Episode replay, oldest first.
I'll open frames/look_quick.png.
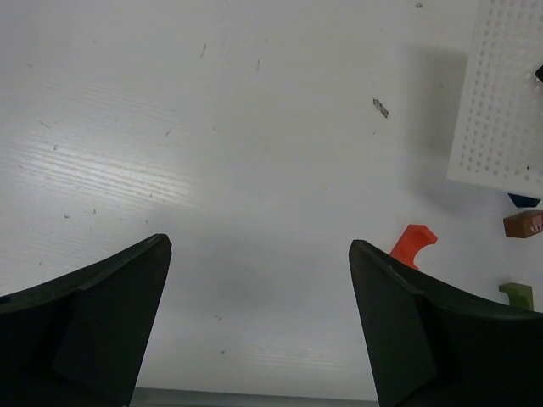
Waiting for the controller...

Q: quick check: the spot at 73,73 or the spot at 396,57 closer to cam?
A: The spot at 73,73 is in front.
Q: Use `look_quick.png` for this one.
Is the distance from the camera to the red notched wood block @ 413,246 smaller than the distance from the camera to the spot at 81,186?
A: no
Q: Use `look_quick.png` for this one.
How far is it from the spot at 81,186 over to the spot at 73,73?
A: Roughly 11.5 centimetres in a straight line.
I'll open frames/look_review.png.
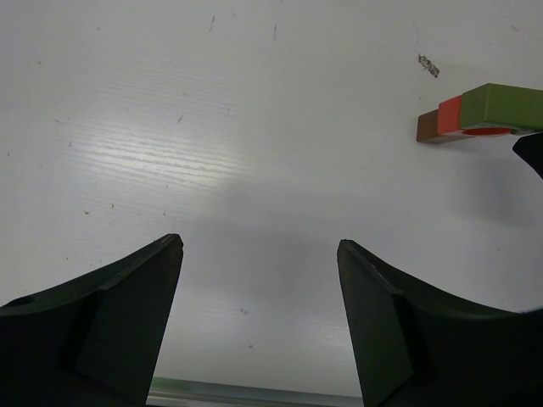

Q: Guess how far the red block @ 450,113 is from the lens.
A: It's about 29.7 centimetres away.
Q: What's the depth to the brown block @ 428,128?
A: About 34.7 centimetres.
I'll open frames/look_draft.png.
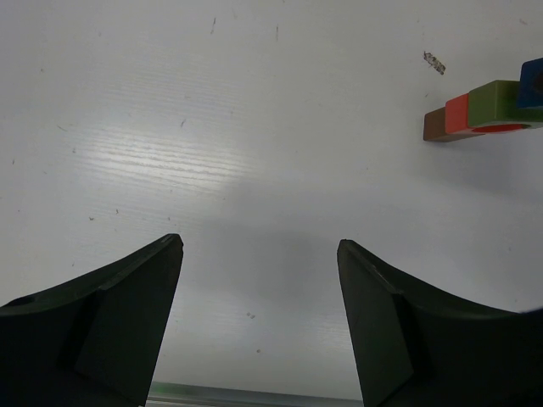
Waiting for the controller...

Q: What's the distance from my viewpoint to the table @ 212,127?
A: It's about 33.9 centimetres away.
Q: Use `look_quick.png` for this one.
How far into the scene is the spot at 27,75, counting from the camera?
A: That's 32.0 centimetres.
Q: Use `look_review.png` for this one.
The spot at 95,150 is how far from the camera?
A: I'd say 33.0 centimetres.
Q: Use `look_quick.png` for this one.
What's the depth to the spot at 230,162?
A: 38.2 centimetres, roughly.
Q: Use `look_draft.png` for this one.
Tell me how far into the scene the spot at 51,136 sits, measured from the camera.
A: About 32.3 centimetres.
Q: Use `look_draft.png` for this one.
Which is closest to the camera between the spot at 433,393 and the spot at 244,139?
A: The spot at 433,393 is in front.
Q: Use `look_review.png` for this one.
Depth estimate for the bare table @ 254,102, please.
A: Looks like 34.7 centimetres.
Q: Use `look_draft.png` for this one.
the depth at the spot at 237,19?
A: 33.6 centimetres.
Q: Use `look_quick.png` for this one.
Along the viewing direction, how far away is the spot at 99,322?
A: The camera is 9.0 centimetres from the spot at 99,322.
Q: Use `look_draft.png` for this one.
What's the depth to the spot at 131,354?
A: Estimated at 9.8 centimetres.
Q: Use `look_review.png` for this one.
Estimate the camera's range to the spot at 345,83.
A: It's roughly 35.8 centimetres from the lens.
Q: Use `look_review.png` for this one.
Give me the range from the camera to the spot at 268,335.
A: I'd say 36.2 centimetres.
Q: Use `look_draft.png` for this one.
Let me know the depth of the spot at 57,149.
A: The camera is 32.5 centimetres from the spot at 57,149.
